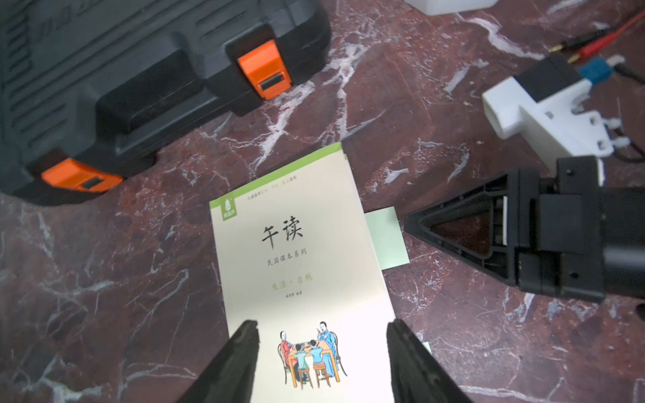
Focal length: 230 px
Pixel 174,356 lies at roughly 9.3 in from the camera.
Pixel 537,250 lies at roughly 4.6 in from the camera.
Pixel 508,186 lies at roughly 5.4 in from the camera.
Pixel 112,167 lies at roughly 9.6 in from the camera.
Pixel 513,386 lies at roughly 7.1 in from the camera.
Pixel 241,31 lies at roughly 7.7 in from the camera.
